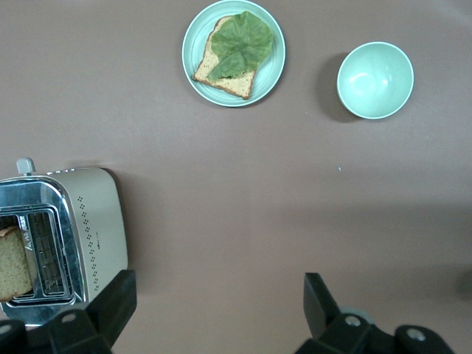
[request] Which way, left or right, is the correct direction to pan the camera to centre the toaster located at [66, 210]?
A: right
B: left
[reply] B
[request] To keep the green bowl located at [376, 80] in the shot while discarding one half, left or right, which half goes?
A: right
B: left
[reply] B
[request] Pushing the toaster located at [66, 210] leftward: does that bring it nearer the image centre?
A: yes
B: no
[reply] B
